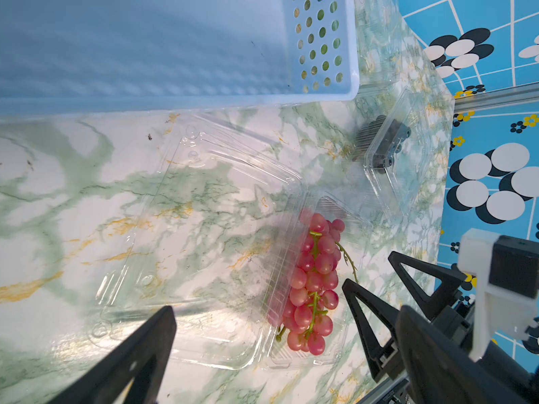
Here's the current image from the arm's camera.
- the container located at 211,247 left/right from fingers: left 0.070 metres
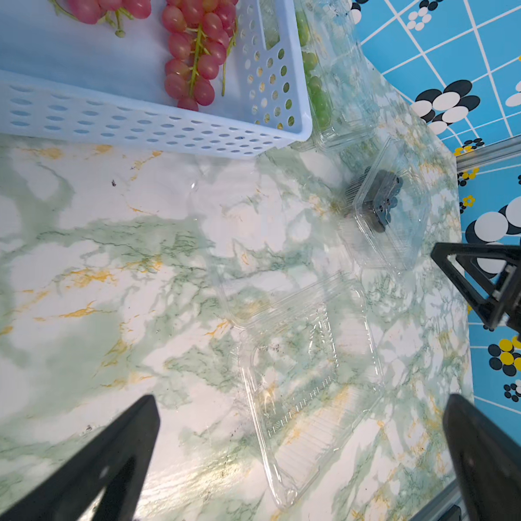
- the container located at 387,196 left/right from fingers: right 0.132 metres
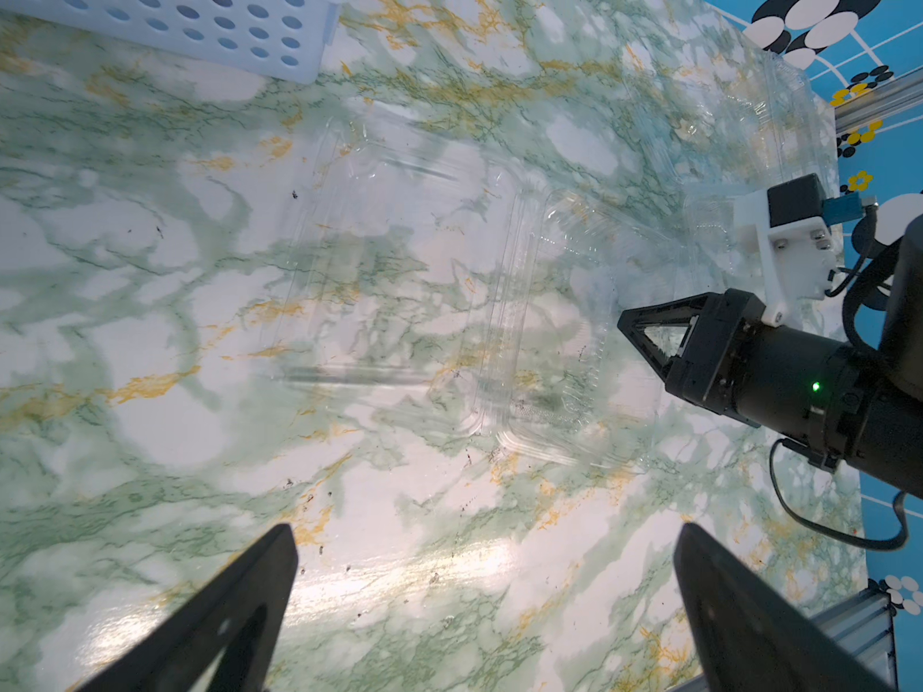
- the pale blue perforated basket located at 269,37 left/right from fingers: left 0.110 metres
